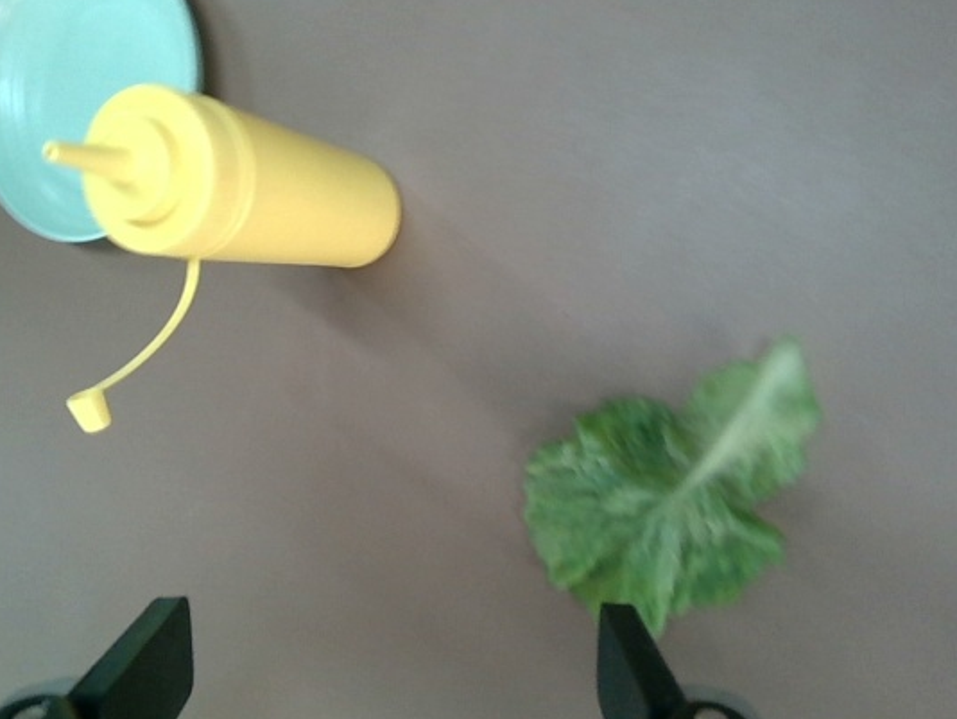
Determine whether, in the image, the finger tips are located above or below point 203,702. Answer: Above
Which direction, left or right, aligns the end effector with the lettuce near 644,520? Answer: Right
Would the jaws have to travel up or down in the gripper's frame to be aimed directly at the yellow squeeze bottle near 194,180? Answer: Up
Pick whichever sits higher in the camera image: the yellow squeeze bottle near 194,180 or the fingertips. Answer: The yellow squeeze bottle near 194,180
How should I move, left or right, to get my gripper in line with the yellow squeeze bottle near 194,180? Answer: Left
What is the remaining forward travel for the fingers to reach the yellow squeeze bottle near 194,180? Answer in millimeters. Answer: 99 mm
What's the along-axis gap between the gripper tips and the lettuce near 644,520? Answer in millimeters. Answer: 179 mm
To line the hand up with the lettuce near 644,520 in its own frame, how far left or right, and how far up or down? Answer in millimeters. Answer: Right by 111 mm / down by 38 mm
